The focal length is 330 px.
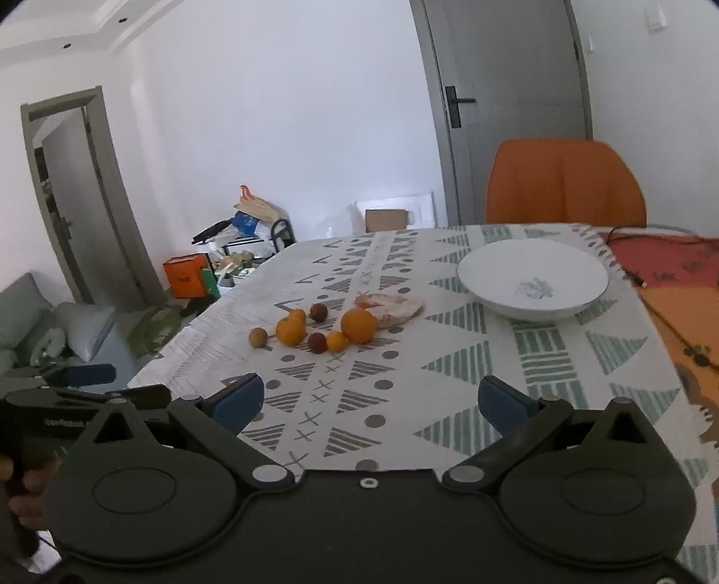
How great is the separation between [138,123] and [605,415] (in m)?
3.135

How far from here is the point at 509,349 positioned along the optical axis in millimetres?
352

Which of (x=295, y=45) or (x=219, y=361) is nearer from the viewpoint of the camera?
(x=219, y=361)

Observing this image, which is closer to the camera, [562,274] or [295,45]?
[562,274]

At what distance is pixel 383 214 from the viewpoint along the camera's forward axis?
6.335 feet

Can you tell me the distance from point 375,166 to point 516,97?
35.61 inches

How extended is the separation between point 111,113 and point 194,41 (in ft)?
3.136

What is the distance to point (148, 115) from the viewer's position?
1.955 m

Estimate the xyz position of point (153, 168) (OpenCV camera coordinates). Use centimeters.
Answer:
(-177.6, -105.3, 218.7)

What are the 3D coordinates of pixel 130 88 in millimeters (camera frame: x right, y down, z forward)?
(-1987, -1732, 1831)

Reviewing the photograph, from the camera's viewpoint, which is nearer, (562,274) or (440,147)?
(562,274)

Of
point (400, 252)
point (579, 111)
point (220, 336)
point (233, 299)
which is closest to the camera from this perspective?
point (220, 336)

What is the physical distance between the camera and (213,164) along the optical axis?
6.787ft

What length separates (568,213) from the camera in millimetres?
828

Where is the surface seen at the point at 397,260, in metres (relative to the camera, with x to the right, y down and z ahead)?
(0.047, -0.063, 0.575)

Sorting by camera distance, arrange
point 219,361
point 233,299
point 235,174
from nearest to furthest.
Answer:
point 219,361 → point 233,299 → point 235,174

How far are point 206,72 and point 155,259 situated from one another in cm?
165.0

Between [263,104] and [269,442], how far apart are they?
211.1 centimetres

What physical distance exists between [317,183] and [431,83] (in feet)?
3.006

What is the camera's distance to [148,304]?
235.1 centimetres

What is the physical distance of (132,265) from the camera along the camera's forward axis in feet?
8.054

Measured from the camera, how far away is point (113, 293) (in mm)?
2521

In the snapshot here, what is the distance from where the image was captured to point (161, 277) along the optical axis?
2.554m
